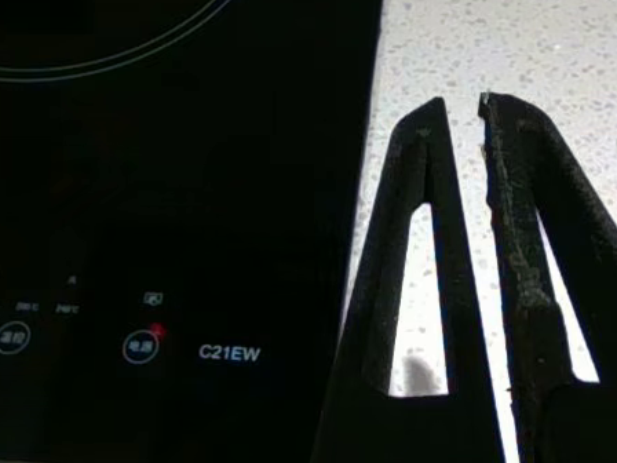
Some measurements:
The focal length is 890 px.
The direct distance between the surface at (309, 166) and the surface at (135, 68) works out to 9 centimetres.
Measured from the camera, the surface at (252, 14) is 40 centimetres away.
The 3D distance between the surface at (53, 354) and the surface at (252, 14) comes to 17 centimetres.
